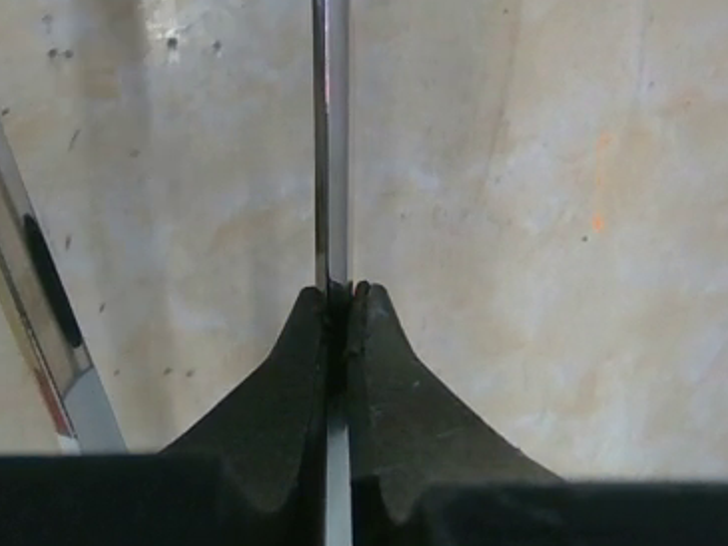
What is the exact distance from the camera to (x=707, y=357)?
0.312 metres

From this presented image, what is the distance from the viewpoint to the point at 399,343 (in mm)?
114

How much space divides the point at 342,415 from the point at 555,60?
0.164 m

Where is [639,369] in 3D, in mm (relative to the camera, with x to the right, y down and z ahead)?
(93, 32, 297)

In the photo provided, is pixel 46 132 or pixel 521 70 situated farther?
pixel 521 70

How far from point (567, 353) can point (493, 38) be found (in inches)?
4.26

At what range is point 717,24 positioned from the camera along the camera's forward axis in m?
0.254

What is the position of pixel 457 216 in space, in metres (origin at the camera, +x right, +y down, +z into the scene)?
(0.026, -0.016, 0.237)

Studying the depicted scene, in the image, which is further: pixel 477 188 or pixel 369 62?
pixel 477 188

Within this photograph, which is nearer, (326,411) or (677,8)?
(326,411)

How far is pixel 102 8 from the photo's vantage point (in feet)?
0.571

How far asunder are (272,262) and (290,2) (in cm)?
6.4

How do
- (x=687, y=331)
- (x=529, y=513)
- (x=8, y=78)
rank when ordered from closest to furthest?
(x=529, y=513) → (x=8, y=78) → (x=687, y=331)

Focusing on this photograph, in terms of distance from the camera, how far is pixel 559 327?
272mm

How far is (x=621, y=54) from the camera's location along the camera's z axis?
24.1 centimetres

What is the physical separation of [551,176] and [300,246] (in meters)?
0.078

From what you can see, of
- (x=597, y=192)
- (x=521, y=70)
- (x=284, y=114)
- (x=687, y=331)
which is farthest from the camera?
(x=687, y=331)

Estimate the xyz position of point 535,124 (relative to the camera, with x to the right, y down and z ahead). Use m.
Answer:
(0.047, -0.041, 0.237)

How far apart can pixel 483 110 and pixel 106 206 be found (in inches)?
3.96

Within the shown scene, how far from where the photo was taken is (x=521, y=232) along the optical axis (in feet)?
0.820

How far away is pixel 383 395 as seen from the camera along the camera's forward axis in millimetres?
95

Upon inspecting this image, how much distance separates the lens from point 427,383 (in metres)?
0.100

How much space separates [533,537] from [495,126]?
206 millimetres
